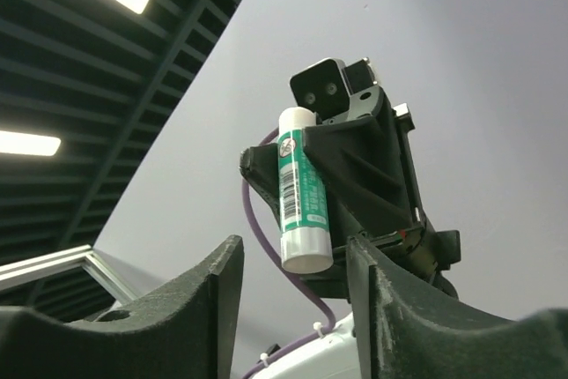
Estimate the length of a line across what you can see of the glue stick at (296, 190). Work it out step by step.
True span ≈ 1.9 cm
Endpoints: (280, 191), (324, 189)
Apparent span = √((324 - 280)² + (191 - 189)²) = 44 px
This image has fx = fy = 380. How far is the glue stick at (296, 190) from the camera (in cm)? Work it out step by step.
Distance from the camera = focal length × true span / apparent span = 380 × 1.9 / 44 = 16.4 cm
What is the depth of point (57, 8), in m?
1.755
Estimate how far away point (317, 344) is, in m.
0.373
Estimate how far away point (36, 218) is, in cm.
259.7
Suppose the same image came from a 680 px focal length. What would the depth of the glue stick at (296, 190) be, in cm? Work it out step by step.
Distance from the camera = focal length × true span / apparent span = 680 × 1.9 / 44 = 29.4 cm
